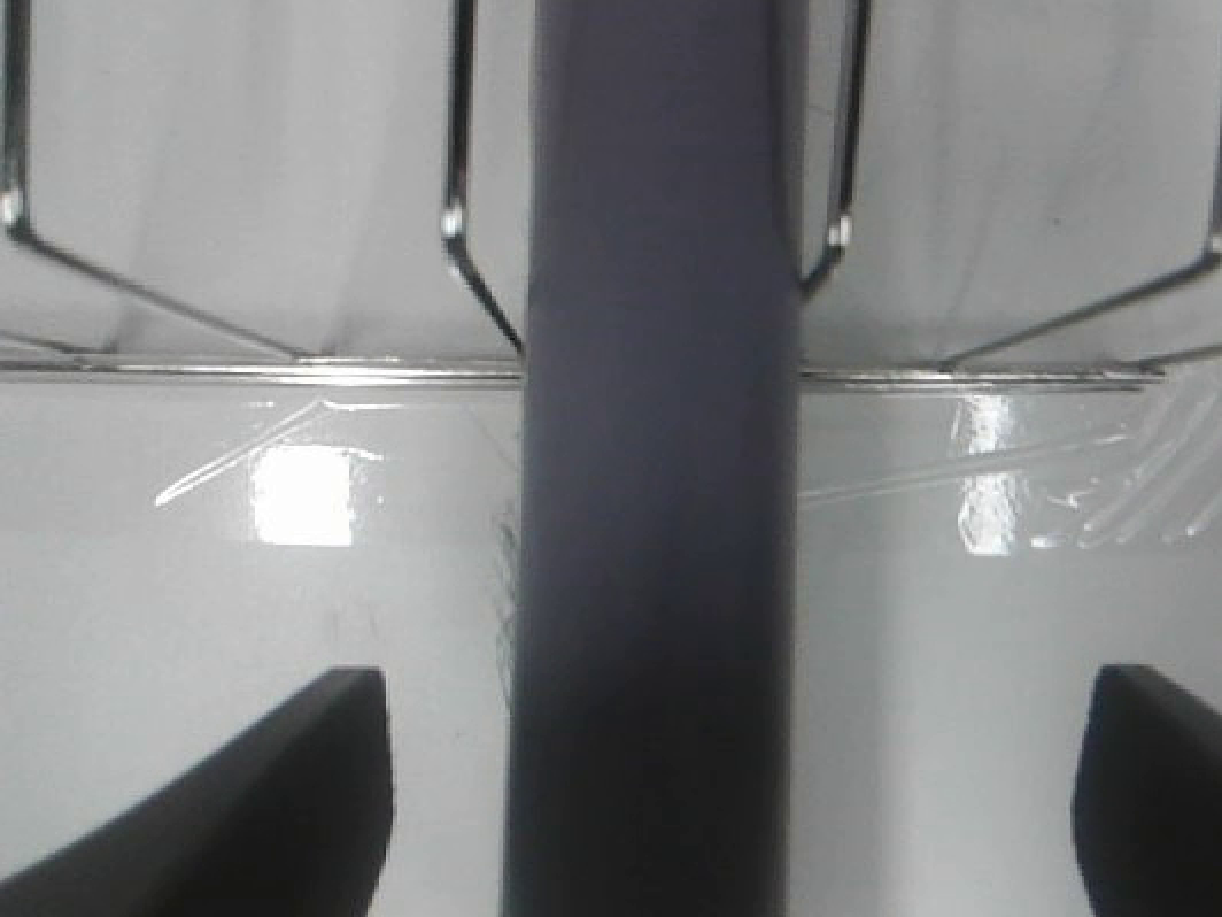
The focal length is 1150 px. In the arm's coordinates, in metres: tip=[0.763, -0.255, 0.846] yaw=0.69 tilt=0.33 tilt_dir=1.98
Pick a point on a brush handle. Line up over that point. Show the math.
Brush handle: pixel (660, 518)
Where the gripper would land: (737, 753)
Error right in the image ≈ -0.009 m
Error up in the image ≈ 0.027 m
Image right, in the arm's axes = (cos(yaw), sin(yaw)) = (cos(0.69), sin(0.69)) = (0.771, 0.637)
Image up, in the arm's axes = (-sin(yaw), cos(yaw)) = (-0.637, 0.771)
Move = error right * image right + error up * image up = -0.009 * (0.771, 0.637) + 0.027 * (-0.637, 0.771) = (-0.024, 0.015) m
Target = tip + move = (0.763, -0.255) + (-0.024, 0.015) = (0.739, -0.240) m
Length of the move = sqrt((-0.024)^2 + 0.015^2) = 0.028 m
Already lined up (within 0.02 m)? 0.028 >= 0.02, so no
